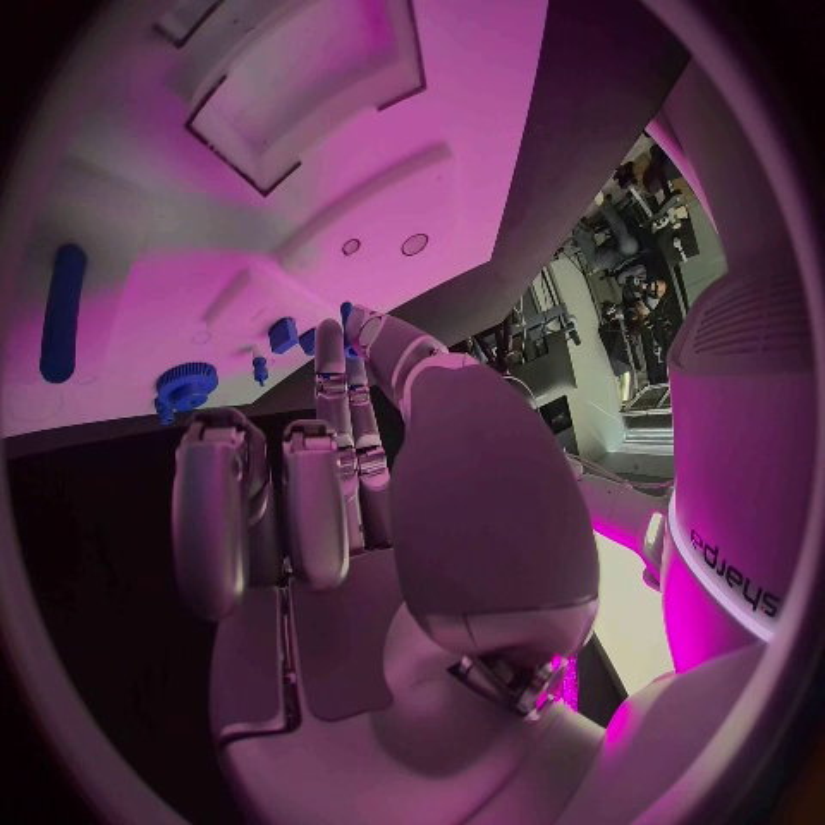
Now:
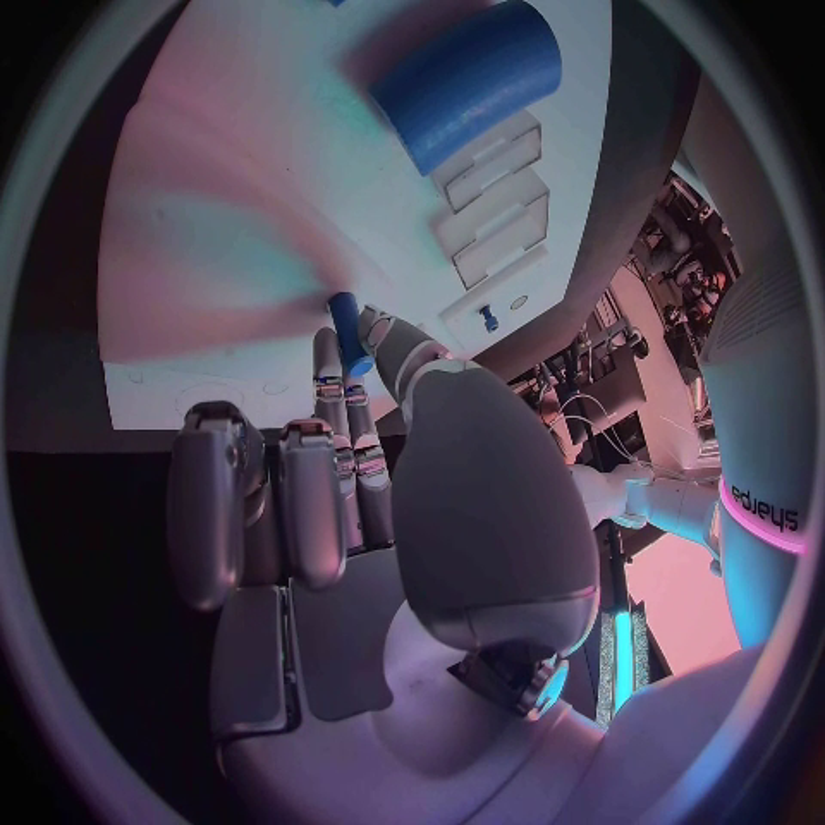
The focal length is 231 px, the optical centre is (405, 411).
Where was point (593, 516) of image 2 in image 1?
hidden
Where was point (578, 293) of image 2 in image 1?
[513, 257]
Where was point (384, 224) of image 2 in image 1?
out of view
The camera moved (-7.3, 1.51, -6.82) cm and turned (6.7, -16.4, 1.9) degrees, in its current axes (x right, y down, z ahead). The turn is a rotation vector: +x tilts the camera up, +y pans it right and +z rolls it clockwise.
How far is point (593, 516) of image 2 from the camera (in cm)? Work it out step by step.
Same point in image 1: hidden, so can't triangulate
Depth by eye ≈ 31.6 cm
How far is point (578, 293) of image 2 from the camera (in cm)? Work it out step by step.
Same point in image 1: (513, 257)
Lens distortion: too large to triangulate
Depth by eye ≈ 29.1 cm
